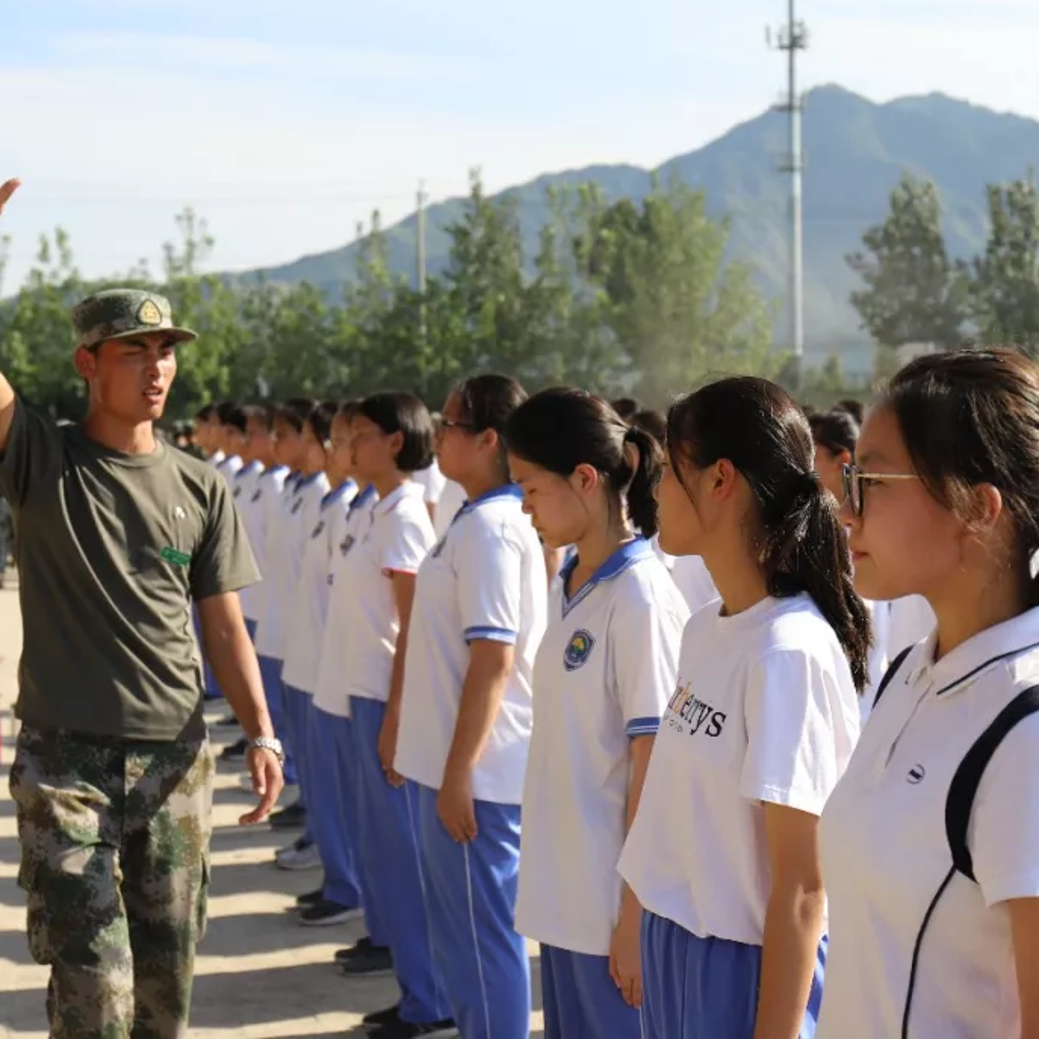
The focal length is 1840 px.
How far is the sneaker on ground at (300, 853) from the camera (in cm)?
875.8
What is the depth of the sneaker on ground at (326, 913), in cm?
768.4
